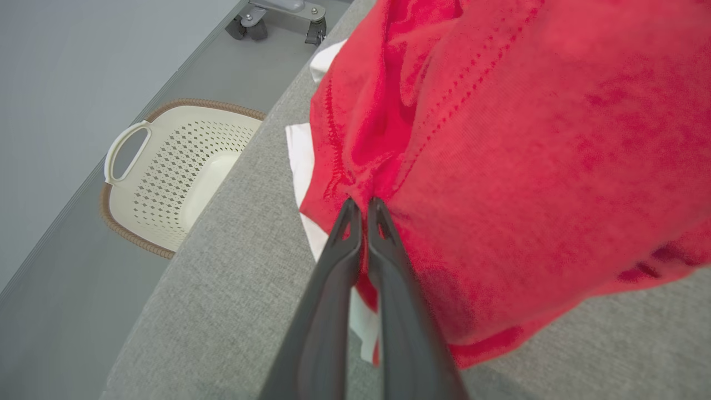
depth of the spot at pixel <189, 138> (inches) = 20.5
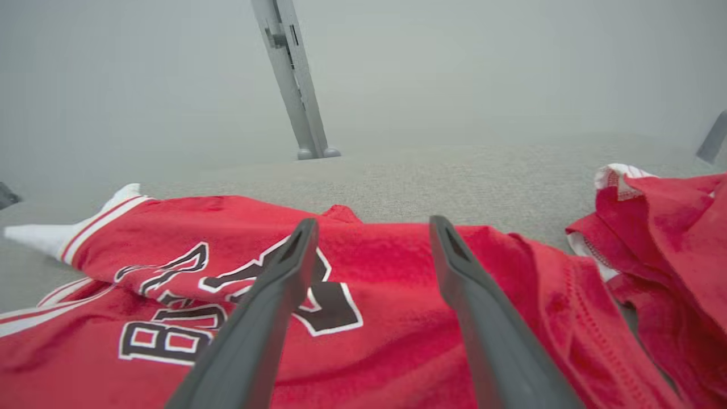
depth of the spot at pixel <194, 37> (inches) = 21.8
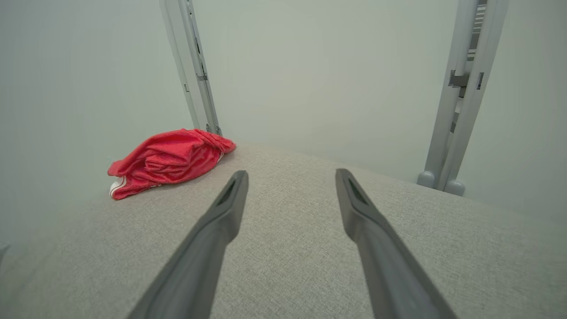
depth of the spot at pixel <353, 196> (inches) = 3.5
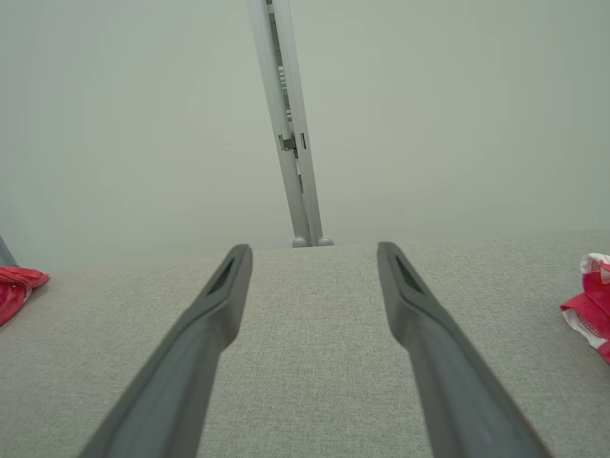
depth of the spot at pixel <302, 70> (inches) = 25.1
